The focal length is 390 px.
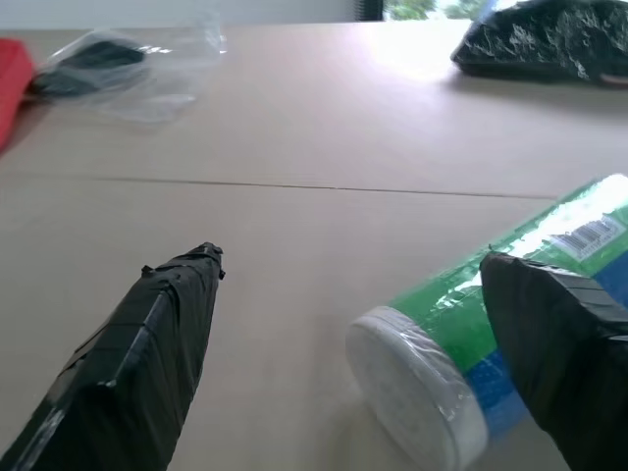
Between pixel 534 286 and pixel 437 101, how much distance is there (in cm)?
31.7

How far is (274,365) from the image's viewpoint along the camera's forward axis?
0.166 m

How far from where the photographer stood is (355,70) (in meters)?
0.423

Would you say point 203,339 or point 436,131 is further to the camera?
point 436,131

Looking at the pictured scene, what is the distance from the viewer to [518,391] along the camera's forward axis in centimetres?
8.1

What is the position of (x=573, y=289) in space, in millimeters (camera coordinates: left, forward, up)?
(-48, 70, -10)

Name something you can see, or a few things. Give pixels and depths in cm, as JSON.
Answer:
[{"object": "cylinder", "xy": [449, 322], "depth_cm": 12.8}]

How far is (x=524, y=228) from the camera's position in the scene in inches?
6.75

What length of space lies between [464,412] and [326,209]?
15.3 centimetres

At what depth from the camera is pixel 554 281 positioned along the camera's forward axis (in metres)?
0.073

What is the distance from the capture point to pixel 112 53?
41.9 cm

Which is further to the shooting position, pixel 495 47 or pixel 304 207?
pixel 495 47

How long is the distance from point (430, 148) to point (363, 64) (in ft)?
0.638

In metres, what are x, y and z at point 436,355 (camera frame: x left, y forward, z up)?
(-0.039, 0.120, -0.038)

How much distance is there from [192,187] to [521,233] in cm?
20.8

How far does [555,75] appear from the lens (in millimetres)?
359

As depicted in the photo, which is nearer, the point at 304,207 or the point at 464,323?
the point at 464,323

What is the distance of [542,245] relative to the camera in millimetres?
151
